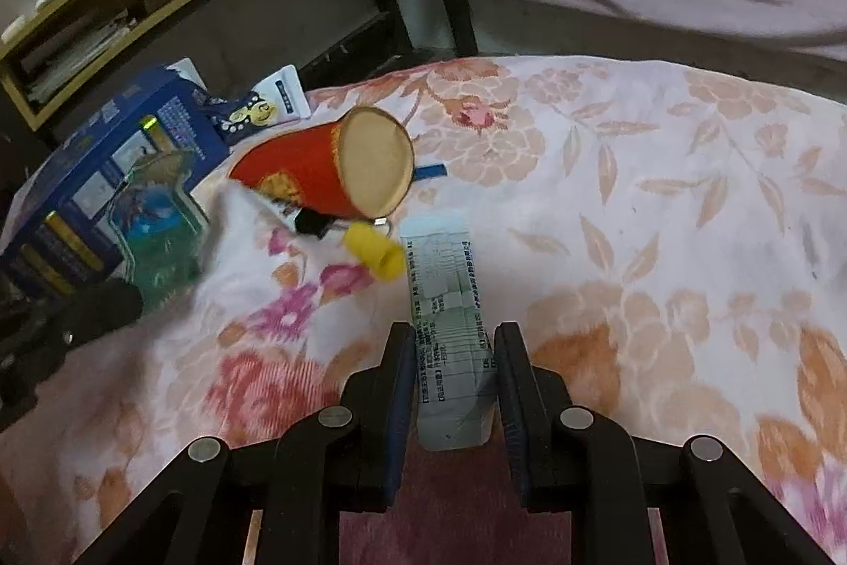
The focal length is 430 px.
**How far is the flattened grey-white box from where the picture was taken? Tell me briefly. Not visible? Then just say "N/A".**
The z-distance from the camera to the flattened grey-white box is 4.7 inches.

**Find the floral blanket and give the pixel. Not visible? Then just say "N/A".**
(699, 191)

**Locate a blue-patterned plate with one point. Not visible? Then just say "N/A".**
N/A

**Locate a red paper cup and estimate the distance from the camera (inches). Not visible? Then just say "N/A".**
(340, 170), 6.9 inches

